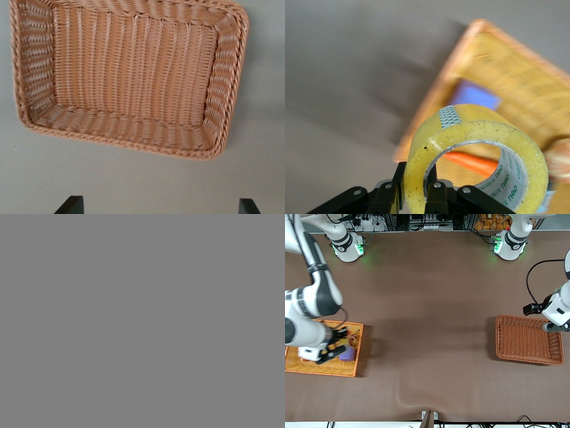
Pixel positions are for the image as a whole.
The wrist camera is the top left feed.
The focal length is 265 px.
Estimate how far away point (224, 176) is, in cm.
51.0
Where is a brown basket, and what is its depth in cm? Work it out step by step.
Position in the image: (26, 48)
Edges: (12, 48), (239, 84)
Apparent span = sqrt((239 - 12)**2 + (84 - 48)**2) = 230 px
Actual span ~ 34.4 cm
Depth = focal length * actual span / apparent span = 265 * 34.4 / 230 = 39.6 cm
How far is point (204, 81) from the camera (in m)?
0.45
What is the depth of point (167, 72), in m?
0.45
